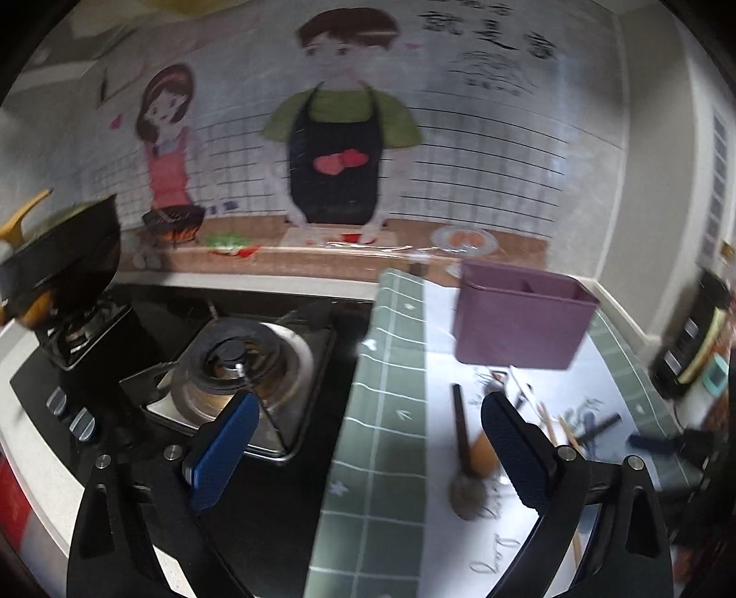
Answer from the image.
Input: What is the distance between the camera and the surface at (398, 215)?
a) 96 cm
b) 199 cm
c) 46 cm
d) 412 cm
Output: c) 46 cm
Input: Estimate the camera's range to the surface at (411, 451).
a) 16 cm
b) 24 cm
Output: b) 24 cm
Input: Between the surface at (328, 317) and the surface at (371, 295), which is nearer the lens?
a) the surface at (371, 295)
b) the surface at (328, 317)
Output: b) the surface at (328, 317)
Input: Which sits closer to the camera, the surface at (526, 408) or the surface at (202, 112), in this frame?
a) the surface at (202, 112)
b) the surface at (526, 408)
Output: b) the surface at (526, 408)
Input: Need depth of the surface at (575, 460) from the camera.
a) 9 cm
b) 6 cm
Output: b) 6 cm
